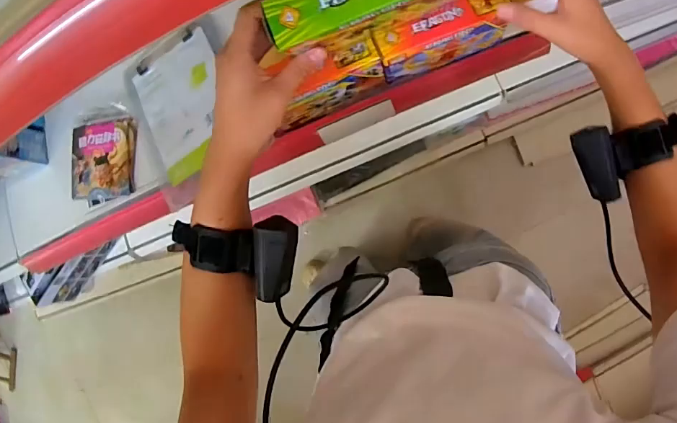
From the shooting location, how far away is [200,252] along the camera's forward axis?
34.9cm

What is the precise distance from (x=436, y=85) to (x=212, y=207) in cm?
31.1

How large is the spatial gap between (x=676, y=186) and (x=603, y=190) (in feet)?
0.230

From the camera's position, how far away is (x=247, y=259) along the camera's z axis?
14.50 inches

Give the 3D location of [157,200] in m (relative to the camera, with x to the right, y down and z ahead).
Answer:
(-0.232, -0.006, 0.536)

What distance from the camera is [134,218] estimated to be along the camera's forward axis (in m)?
0.547

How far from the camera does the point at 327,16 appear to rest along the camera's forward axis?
279 millimetres

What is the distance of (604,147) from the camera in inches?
12.94

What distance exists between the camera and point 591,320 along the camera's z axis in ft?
3.991

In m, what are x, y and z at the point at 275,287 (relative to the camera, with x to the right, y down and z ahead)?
(-0.053, 0.064, 0.364)

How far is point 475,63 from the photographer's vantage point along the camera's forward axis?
0.493 m

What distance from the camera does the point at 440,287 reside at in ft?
1.471

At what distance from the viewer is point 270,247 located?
1.148 feet

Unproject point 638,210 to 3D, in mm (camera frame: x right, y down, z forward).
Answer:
(264, 9, 332)
